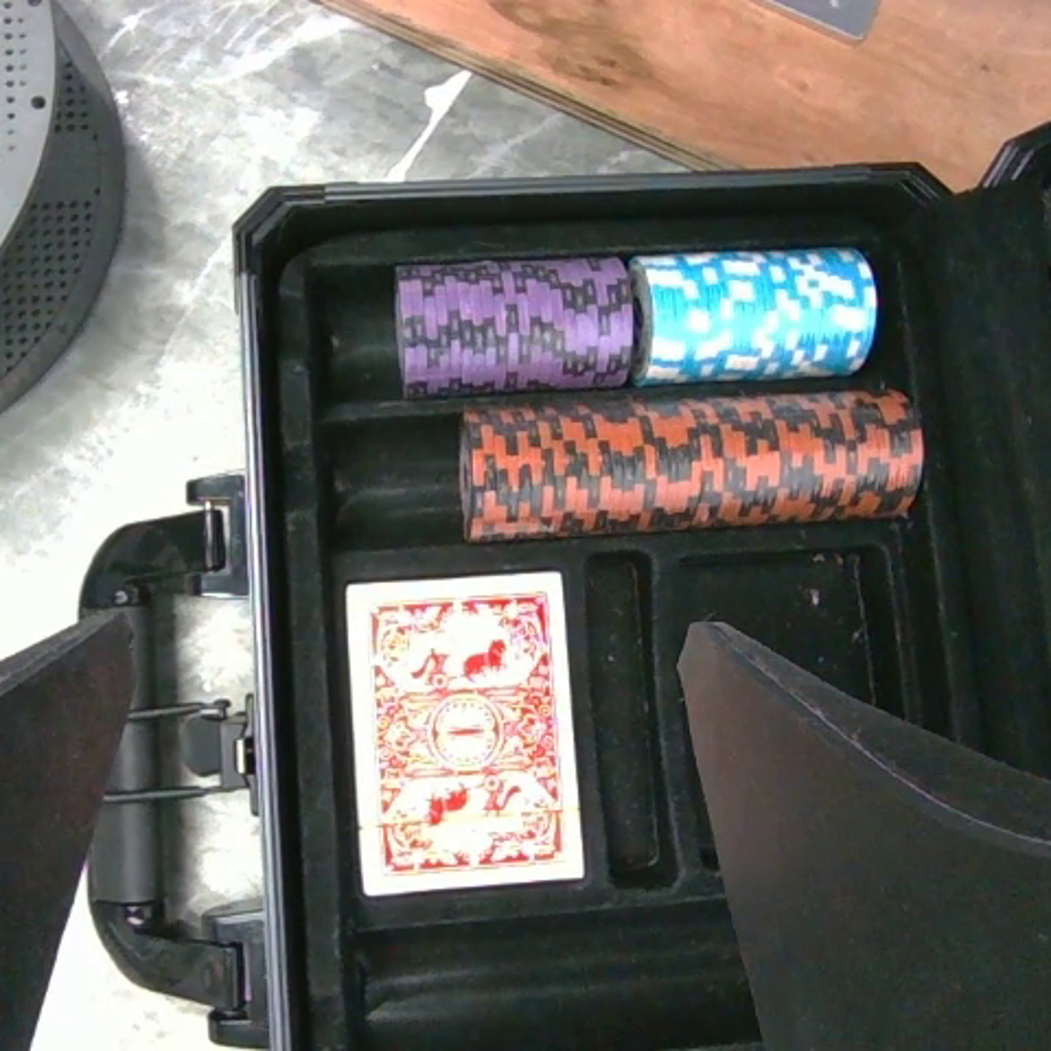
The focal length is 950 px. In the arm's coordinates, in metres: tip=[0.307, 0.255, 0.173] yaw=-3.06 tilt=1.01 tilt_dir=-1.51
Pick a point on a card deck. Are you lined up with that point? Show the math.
Card deck: pixel (465, 734)
Where the gripper would land, going straight down: (414, 647)
Offset right in the picture ≈ 0.015 m
Offset up in the picture ≈ -0.025 m
Picture right, in the arm's axes = (cos(yaw), sin(yaw)) = (cos(-3.06), sin(-3.06)) = (-0.997, -0.082)
Picture up, in the arm's axes = (-sin(yaw), cos(yaw)) = (0.082, -0.997)
Move = offset right * picture right + offset up * picture up = 0.015 * (-0.997, -0.082) + (-0.025) * (0.082, -0.997) = (-0.017, 0.024) m
Goal = tip + move = (0.307, 0.255) + (-0.017, 0.024) = (0.290, 0.279) m
Length of the move = sqrt((-0.017)^2 + 0.024^2) = 0.029 m
Lined up (within 0.02 m)? 0.029 >= 0.02, so no
